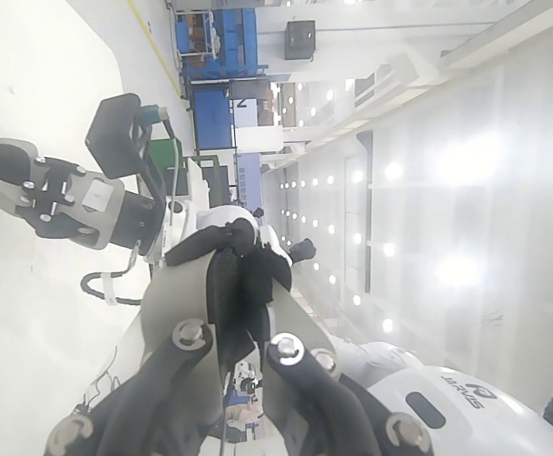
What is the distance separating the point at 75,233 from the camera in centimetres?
29.0

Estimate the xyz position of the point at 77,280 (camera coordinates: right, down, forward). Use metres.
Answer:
(-0.308, 0.083, 0.480)

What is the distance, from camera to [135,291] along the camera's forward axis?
72.7 cm

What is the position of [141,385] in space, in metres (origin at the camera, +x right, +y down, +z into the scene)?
(-0.033, 0.039, 0.075)

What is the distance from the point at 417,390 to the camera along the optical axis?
1.527 ft

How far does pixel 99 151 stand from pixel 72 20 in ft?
1.65

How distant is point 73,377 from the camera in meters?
0.43

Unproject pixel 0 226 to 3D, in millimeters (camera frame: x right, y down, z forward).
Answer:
(-294, 0, 331)

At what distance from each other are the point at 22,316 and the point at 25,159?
0.18 metres

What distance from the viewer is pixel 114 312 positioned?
604mm

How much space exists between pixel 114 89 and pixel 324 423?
2.762 feet

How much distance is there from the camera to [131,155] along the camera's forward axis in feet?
0.80

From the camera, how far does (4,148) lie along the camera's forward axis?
0.28 meters

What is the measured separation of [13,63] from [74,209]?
248 mm

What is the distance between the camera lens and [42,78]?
0.45m

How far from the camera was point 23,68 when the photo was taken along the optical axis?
41.1 centimetres

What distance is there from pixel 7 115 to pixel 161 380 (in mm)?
434
